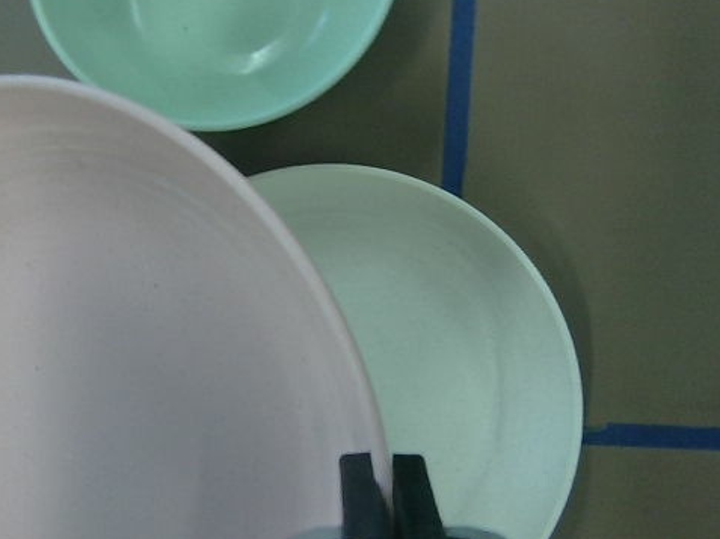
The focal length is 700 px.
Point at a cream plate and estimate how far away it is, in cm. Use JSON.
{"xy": [455, 319], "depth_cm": 29.3}
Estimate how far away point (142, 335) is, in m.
0.18
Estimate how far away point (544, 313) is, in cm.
27.4
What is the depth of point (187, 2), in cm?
29.9
